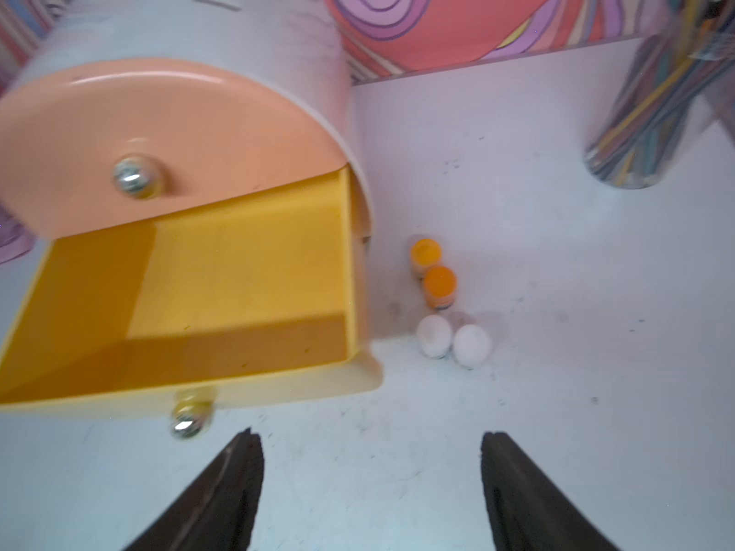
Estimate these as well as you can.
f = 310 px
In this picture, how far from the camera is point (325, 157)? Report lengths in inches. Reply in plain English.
Close to 7.5 inches.

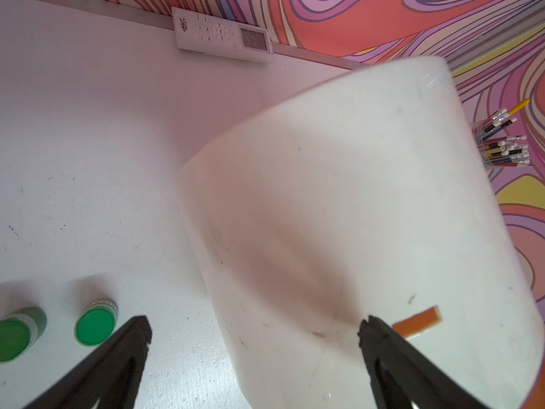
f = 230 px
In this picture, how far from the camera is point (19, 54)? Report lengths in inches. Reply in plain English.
Close to 8.6 inches.

